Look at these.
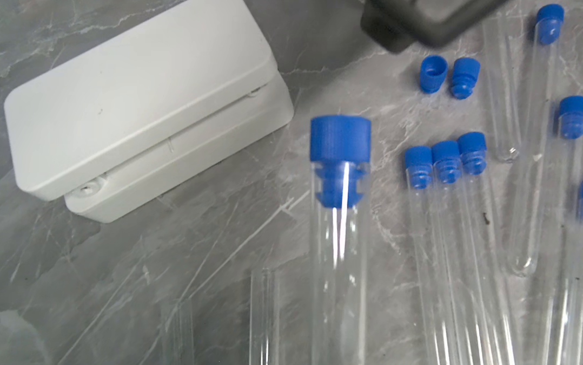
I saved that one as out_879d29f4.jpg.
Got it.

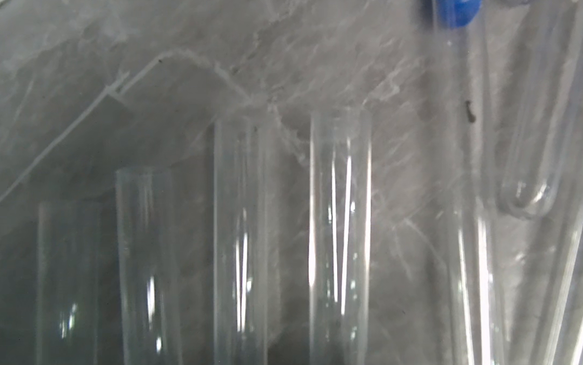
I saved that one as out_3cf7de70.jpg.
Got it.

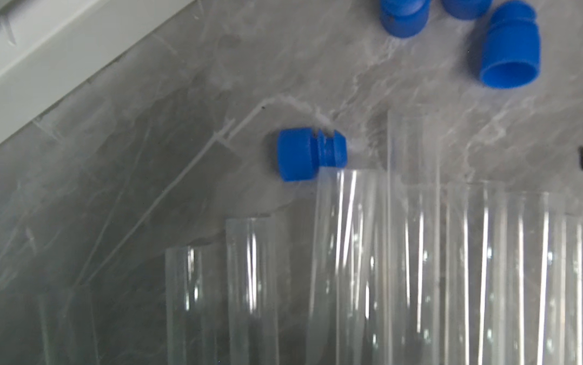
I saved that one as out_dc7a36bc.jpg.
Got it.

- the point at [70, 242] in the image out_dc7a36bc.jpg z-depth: 6.1 in.
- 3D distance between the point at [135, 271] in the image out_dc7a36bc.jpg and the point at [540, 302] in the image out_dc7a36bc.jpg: 5.4 in.
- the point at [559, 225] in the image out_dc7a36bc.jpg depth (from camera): 3.7 in.
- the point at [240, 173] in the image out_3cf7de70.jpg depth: 4.7 in.
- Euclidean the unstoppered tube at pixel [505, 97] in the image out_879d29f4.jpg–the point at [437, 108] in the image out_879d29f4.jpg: 1.7 in.
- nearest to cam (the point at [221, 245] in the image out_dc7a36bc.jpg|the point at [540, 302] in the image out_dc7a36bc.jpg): The point at [540, 302] in the image out_dc7a36bc.jpg.
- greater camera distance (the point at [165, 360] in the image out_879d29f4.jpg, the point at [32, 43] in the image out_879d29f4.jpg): The point at [32, 43] in the image out_879d29f4.jpg.
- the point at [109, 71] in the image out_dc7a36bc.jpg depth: 6.0 in.
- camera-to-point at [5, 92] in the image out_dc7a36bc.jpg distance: 5.7 in.
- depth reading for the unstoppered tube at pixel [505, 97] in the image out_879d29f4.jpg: 8.2 in.
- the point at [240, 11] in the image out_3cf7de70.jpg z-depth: 4.9 in.
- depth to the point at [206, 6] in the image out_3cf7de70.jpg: 5.0 in.
